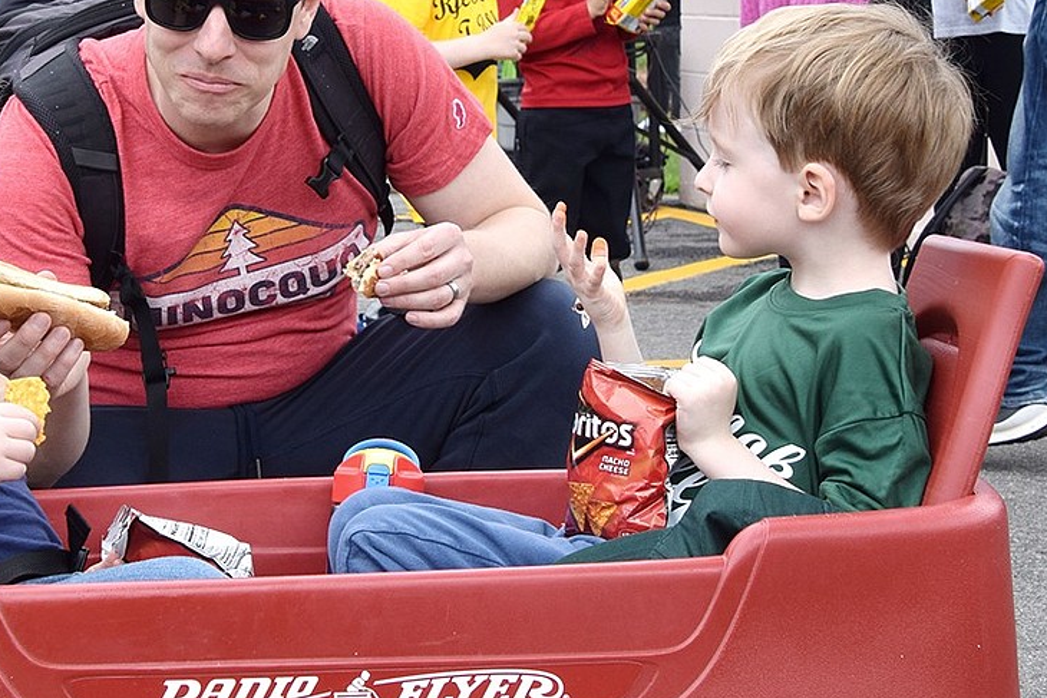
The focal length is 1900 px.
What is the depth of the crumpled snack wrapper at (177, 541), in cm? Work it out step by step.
Endpoints: (107, 529), (254, 567)
Physical size: about 21.3 cm
Apparent size = sqrt((254 - 107)^2 + (567 - 529)^2) = 152 px
Depth = focal length * physical size / apparent size = 1900 * 21.3 / 152 = 266.2 cm
